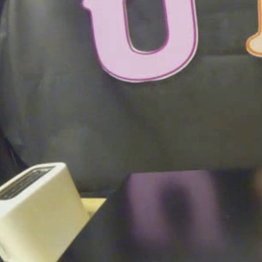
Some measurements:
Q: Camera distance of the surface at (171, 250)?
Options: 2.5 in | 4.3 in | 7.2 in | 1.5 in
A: 7.2 in
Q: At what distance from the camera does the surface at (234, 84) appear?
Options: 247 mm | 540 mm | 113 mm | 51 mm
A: 540 mm
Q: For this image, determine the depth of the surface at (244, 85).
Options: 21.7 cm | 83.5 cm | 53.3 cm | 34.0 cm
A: 53.3 cm
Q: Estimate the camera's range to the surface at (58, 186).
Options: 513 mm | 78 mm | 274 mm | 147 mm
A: 513 mm
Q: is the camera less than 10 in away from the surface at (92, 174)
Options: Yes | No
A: No
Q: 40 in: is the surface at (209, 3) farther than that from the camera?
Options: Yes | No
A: No
